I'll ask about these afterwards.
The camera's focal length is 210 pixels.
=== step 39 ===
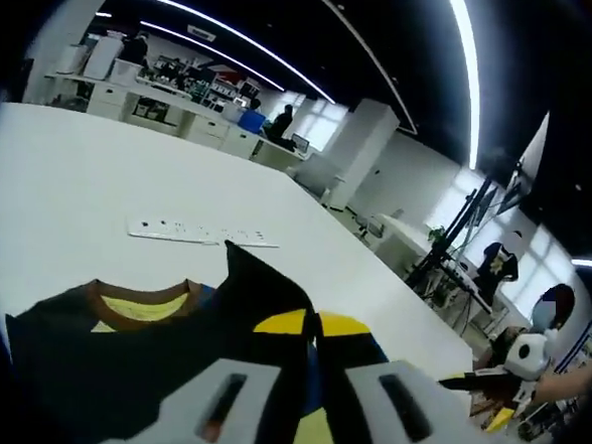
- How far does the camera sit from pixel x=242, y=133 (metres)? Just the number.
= 2.11
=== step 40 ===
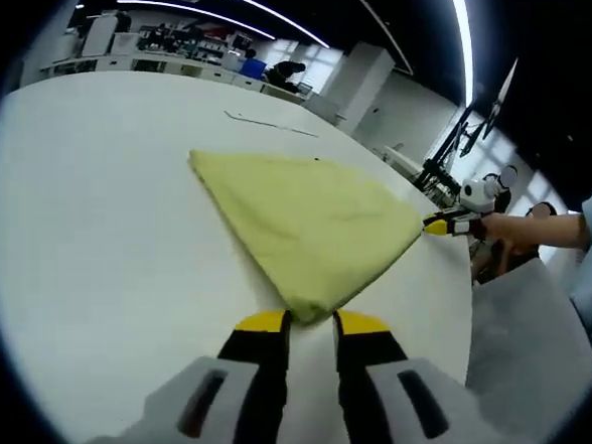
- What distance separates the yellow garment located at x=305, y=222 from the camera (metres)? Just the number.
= 0.21
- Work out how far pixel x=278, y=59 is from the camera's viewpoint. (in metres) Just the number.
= 4.99
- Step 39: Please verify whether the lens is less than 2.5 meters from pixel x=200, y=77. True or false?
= False.
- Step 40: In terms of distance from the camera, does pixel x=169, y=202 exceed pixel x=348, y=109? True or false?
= False.
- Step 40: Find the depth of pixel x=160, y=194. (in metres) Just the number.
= 0.16
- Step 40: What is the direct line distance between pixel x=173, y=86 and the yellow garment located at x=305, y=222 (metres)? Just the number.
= 0.62
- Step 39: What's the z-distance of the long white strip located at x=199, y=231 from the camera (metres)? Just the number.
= 0.34
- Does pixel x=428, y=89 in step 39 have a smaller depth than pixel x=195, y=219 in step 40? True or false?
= False.
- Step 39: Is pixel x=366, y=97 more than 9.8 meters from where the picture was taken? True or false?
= False.
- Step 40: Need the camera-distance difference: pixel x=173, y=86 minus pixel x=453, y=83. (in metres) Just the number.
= -2.25
